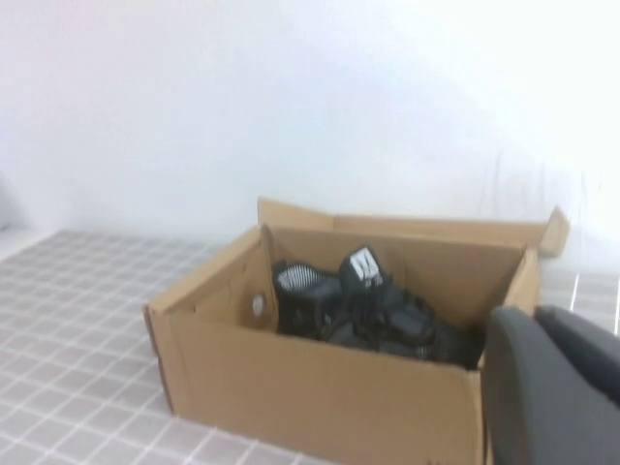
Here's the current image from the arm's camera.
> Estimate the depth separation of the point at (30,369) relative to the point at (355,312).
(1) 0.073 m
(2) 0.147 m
2
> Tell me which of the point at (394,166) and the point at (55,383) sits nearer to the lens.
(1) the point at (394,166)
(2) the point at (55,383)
2
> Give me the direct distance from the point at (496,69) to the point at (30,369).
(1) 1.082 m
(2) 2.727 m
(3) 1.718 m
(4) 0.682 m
4
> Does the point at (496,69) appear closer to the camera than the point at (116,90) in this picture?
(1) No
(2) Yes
2
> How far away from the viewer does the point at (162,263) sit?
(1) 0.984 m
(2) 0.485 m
1
